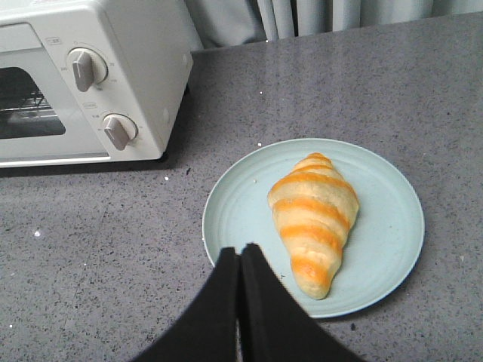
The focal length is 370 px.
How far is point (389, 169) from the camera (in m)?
0.364
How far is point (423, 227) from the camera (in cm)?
31.0
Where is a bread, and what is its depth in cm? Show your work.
Pixel: (312, 203)
Opposite edges: (281, 239), (357, 210)
Apparent span = √((357 - 281)² + (239 - 210)²) = 81 px
Real span ≈ 7.5 cm
Distance = focal length · real span / apparent span = 370 · 7.5 / 81 = 34.3 cm
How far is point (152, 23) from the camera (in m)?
0.411
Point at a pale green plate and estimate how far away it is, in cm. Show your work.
Pixel: (385, 244)
Opposite edges: (226, 172), (410, 271)
Apparent span = √((410 - 226)² + (271 - 172)²) = 209 px
Real span ≈ 19.7 cm
Distance = focal length · real span / apparent span = 370 · 19.7 / 209 = 34.9 cm
